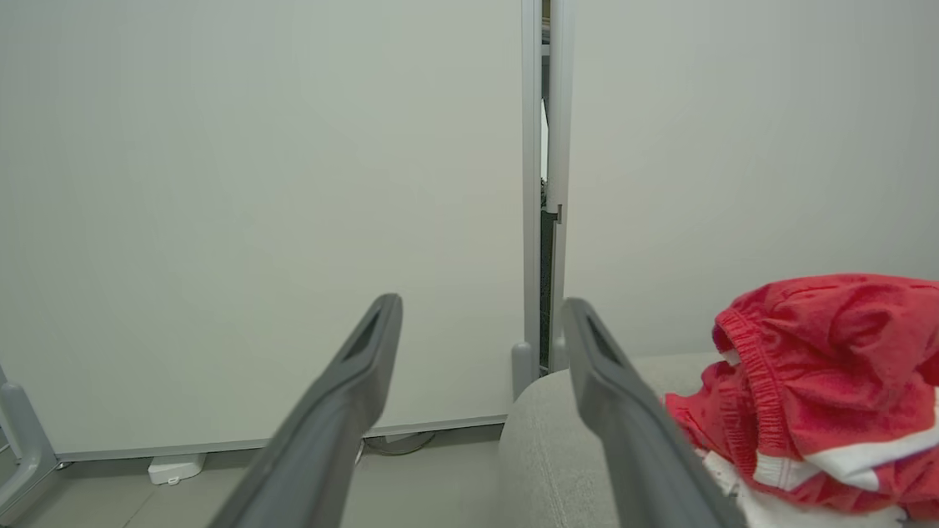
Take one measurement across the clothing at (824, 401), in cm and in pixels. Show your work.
True size ≈ 14.2 cm
Endpoints: (824, 276), (824, 505)
Apparent size = 505 − 276 = 229 px
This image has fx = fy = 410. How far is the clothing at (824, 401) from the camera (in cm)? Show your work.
Depth = focal length × true size / apparent size = 410 × 14.2 / 229 = 25.4 cm
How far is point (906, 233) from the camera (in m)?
0.787
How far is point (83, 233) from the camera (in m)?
0.642
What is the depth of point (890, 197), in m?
0.754
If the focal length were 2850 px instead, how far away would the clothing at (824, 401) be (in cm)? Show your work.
Depth = focal length × true size / apparent size = 2850 × 14.2 / 229 = 176.7 cm
